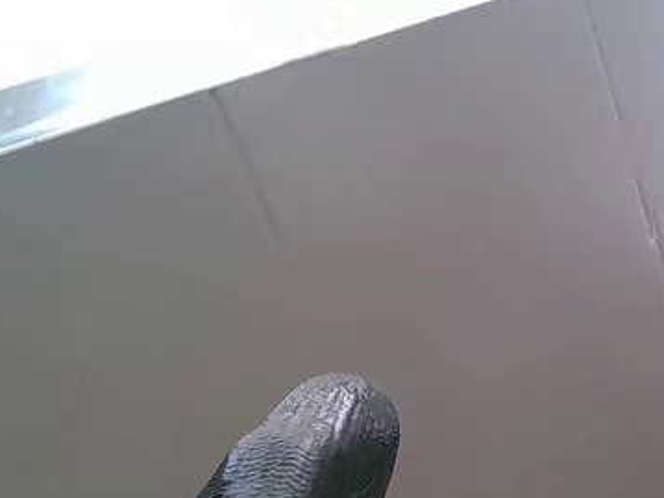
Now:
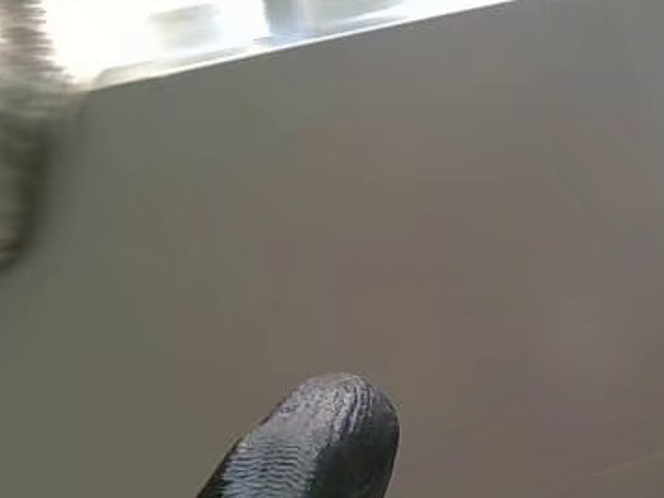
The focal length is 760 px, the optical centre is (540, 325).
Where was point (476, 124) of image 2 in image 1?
[170, 230]
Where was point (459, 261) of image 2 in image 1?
[186, 359]
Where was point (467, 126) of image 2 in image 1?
[161, 233]
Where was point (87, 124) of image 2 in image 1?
out of view
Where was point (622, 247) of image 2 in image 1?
[354, 313]
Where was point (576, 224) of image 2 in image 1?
[300, 302]
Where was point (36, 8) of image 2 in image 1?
out of view
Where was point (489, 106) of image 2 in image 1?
[179, 210]
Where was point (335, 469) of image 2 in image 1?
on the gripper
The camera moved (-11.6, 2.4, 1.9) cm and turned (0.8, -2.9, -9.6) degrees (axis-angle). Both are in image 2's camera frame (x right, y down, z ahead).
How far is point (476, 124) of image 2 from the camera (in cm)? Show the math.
Same point in image 1: (170, 230)
Lens distortion: small
With the camera's turn undone = (170, 230) rotated by (-0.8, 2.9, 9.6) degrees = (236, 187)
Parallax in x = 236 - 476 = -240 px
Pixels from centre = 236 - 540 = -304 px
Depth = (focal length * move right - pixels from centre * move ahead) / parallax = (760 * (-11.6) - (-304) * 1.9) / (-240) = (-8816 - (-577.6)) / (-240) = -8238.4 / (-240) = 34.3 cm
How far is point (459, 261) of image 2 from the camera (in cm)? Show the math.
Same point in image 1: (186, 359)
Lens distortion: small
With the camera's turn undone = (186, 359) rotated by (-0.8, 2.9, 9.6) degrees = (230, 314)
Parallax in x = 230 - 459 = -229 px
Pixels from centre = 230 - 540 = -310 px
Depth = (focal length * move right - pixels from centre * move ahead) / parallax = (760 * (-11.6) - (-310) * 1.9) / (-229) = (-8816 - (-589)) / (-229) = -8227 / (-229) = 35.9 cm
